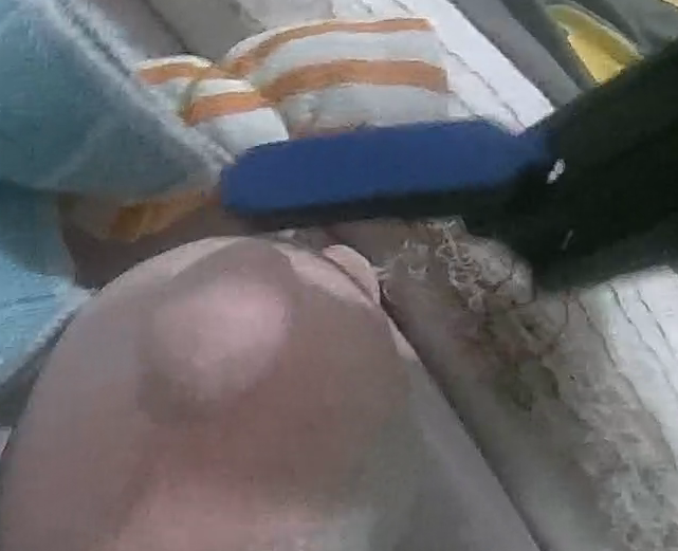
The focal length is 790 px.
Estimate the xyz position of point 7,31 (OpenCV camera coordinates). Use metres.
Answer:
(-0.061, -0.050, 0.141)

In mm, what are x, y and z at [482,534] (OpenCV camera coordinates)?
(44, 73, 221)

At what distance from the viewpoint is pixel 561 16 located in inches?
13.14

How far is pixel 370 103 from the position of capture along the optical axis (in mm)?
189

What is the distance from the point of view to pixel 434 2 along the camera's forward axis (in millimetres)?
253

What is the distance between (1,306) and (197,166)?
4.7 centimetres

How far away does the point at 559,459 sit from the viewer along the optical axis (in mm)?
222

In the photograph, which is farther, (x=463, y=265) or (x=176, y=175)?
(x=463, y=265)

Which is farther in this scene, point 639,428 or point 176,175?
point 639,428

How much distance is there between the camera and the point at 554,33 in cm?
28.9

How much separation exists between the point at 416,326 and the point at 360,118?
74 mm

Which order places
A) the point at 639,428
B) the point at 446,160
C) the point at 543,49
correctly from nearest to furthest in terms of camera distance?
the point at 446,160 < the point at 639,428 < the point at 543,49

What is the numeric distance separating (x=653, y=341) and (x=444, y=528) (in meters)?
0.084

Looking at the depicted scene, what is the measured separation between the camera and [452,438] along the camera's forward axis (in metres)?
0.233

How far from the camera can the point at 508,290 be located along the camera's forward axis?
22.2 centimetres

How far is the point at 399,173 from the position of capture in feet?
0.453

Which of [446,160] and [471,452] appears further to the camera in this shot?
[471,452]

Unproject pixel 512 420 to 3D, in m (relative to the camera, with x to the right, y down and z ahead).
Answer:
(0.052, 0.041, 0.228)

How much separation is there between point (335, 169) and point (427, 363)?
0.370 feet

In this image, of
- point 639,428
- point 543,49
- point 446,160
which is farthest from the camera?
point 543,49

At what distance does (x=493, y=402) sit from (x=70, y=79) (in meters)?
0.150

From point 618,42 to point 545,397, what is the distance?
0.654ft

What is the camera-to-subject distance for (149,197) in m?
0.161
